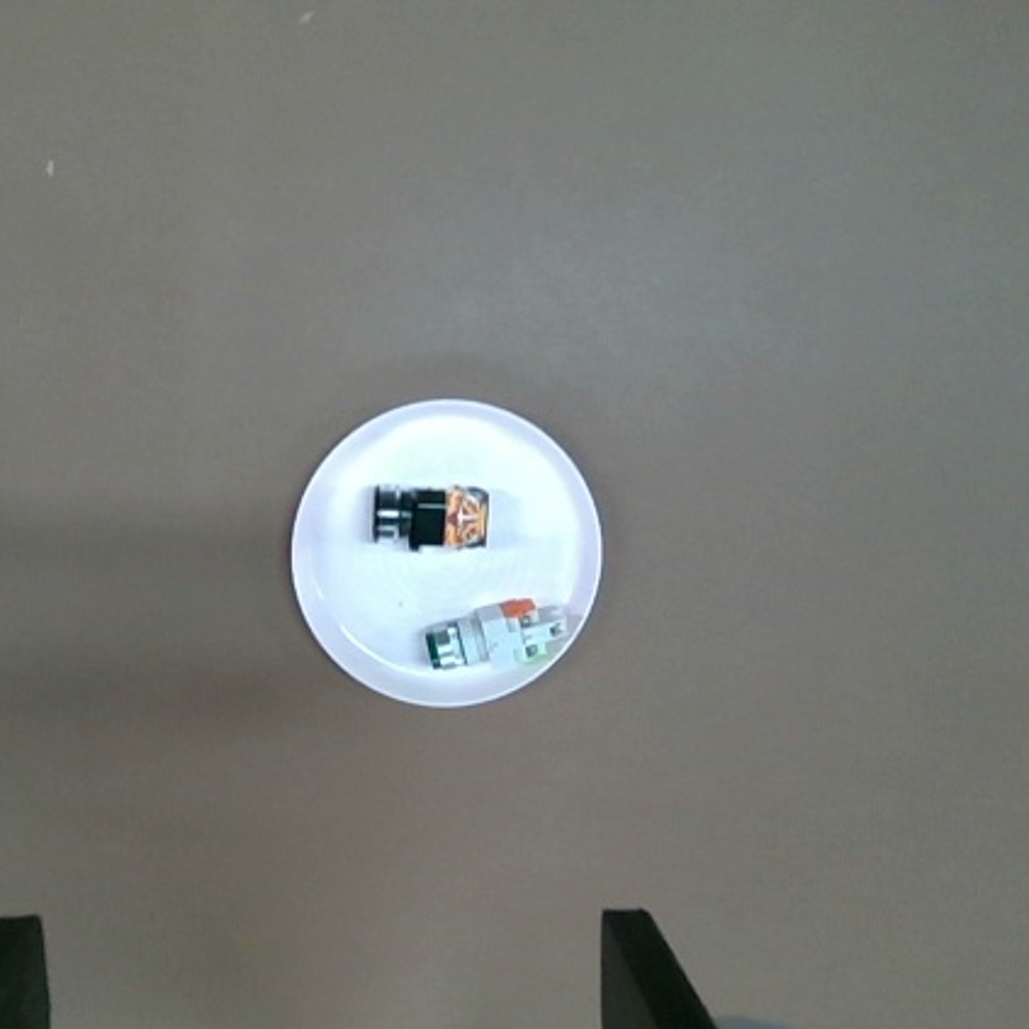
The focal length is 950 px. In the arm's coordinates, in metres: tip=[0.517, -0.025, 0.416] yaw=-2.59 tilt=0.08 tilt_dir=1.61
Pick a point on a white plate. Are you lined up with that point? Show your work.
White plate: at (370, 597)
Going straight down, the gripper lands at: (386, 561)
Offset right in the picture ≈ -0.010 m
Offset up in the picture ≈ -0.022 m
Picture right, in the arm's axes = (cos(yaw), sin(yaw)) = (cos(-2.59), sin(-2.59)) = (-0.852, -0.524)
Picture up, in the arm's axes = (-sin(yaw), cos(yaw)) = (0.524, -0.852)
Move = offset right × picture right + offset up × picture up = -0.010 × (-0.852, -0.524) + (-0.022) × (0.524, -0.852) = (-0.003, 0.024) m
Goal = tip + move = (0.517, -0.025) + (-0.003, 0.024) = (0.514, -0.001) m
Distance to move = √((-0.003)² + 0.024²) = 0.024 m
Lined up (within 0.02 m)? 0.024 ≥ 0.02, so no
